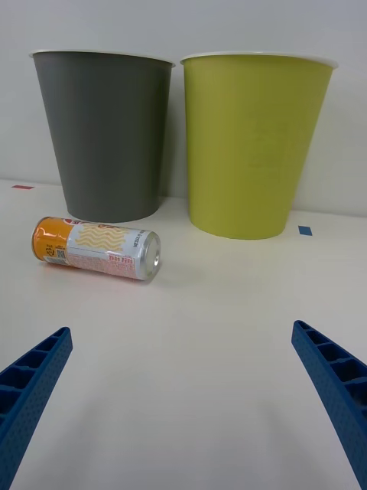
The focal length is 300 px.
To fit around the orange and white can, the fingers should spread 5.0 centimetres.
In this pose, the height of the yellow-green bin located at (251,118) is 22.6 centimetres.
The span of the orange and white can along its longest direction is 14.1 centimetres.
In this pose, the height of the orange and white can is 5.4 centimetres.
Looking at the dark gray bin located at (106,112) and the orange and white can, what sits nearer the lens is the orange and white can.
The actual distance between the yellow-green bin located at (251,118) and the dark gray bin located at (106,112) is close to 18.7 centimetres.
